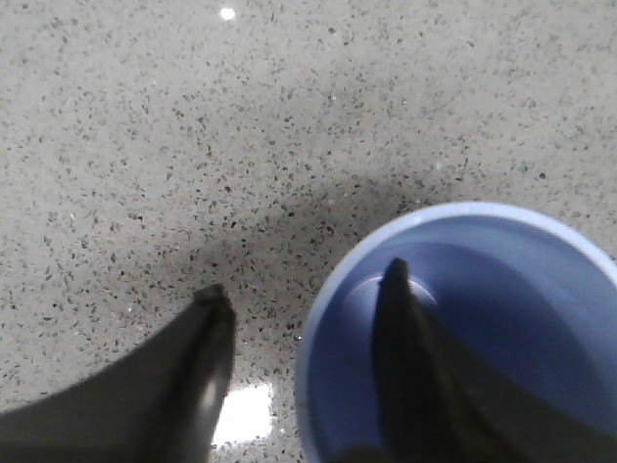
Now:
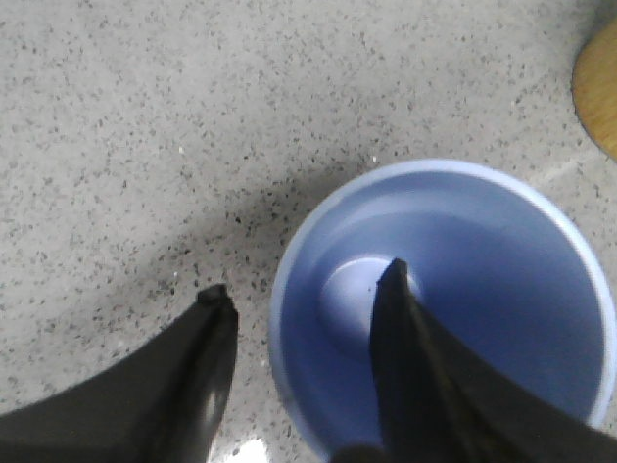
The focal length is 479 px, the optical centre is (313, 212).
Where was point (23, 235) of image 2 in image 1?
[519, 79]
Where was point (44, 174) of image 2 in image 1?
[550, 32]
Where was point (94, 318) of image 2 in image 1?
[564, 177]
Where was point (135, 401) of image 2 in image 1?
on the gripper
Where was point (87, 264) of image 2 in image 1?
[570, 127]
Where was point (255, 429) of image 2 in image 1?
out of view
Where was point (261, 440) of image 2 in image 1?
out of view
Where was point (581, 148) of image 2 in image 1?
out of view
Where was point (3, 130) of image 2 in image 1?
out of view
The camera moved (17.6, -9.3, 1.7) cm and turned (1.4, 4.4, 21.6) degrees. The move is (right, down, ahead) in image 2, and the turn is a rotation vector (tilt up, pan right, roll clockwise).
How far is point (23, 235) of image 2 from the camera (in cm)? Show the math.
In image 1: (519, 79)
Lens distortion: small
With the camera's turn undone = (519, 79) rotated by (-1.4, -4.4, -21.6) degrees = (418, 37)
Disparity in x = 418 - 23 = 395 px
Pixels from centre = 418 - 313 = 105 px
Depth = (focal length * move right - pixels from centre * move ahead) / disparity = (479 * 17.6 - 105 * 1.7) / 395 = (8430.4 - 178.5) / 395 = 8251.9 / 395 = 20.9 cm
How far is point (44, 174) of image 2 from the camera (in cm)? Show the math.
In image 1: (550, 32)
Lens distortion: small
With the camera's turn undone = (550, 32) rotated by (-1.4, -4.4, -21.6) degrees = (428, -15)
Disparity in x = 428 - 44 = 384 px
Pixels from centre = 428 - 313 = 115 px
Depth = (focal length * move right - pixels from centre * move ahead) / disparity = (479 * 17.6 - 115 * 1.7) / 384 = (8430.4 - 195.5) / 384 = 8234.9 / 384 = 21.4 cm
